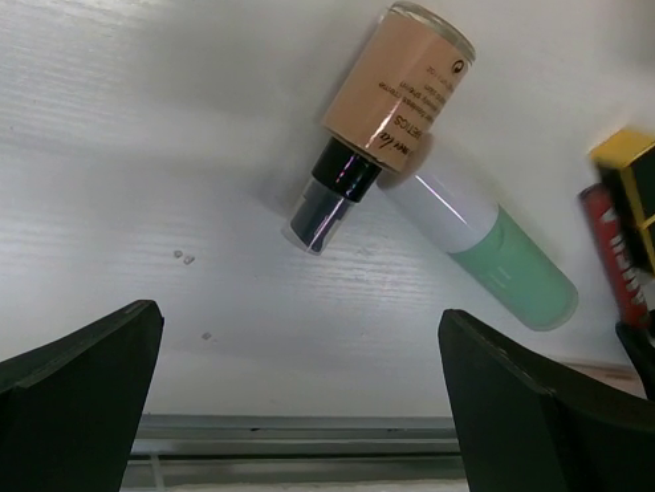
[request] What's the length of the vector from the surface at [279, 88] to the surface at [199, 232]?
(1) 2.2cm
(2) 3.9cm
(3) 6.7cm
[reply] 3
[request] Along the viewing direction, how far away is the surface at [166, 308]?
(1) 38.8cm
(2) 22.5cm
(3) 67.0cm
(4) 13.1cm
[reply] 2
[request] camera to the surface at [5, 214] distance pls
(1) 46.4cm
(2) 19.4cm
(3) 71.7cm
(4) 30.0cm
[reply] 2
[request] Next, the distance between the surface at [88, 466] and the surface at [166, 308].
(1) 12.4cm
(2) 20.5cm
(3) 7.5cm
(4) 33.8cm
[reply] 1
